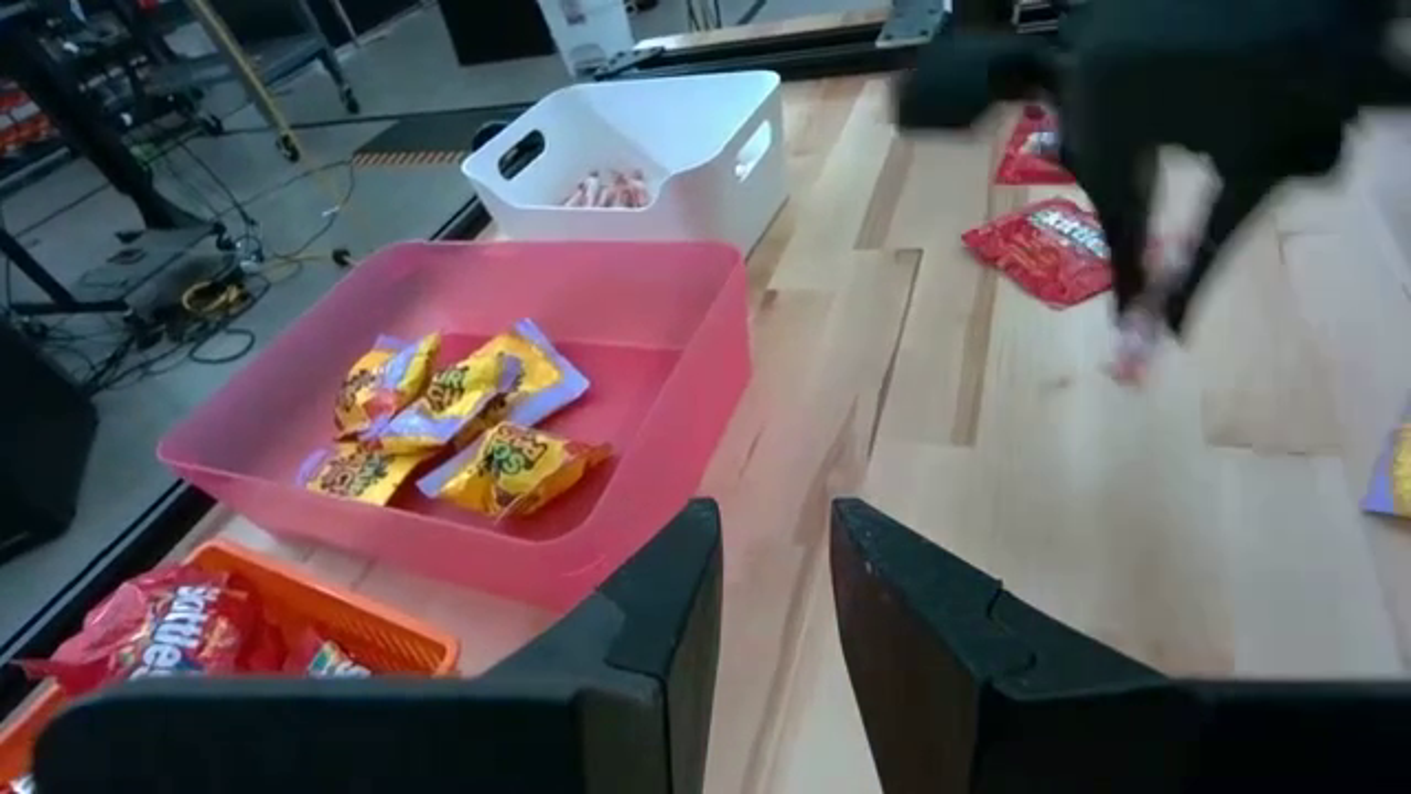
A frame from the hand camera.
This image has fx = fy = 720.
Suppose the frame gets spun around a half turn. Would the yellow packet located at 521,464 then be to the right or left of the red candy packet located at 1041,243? right
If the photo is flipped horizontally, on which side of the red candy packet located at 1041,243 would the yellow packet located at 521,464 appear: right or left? right
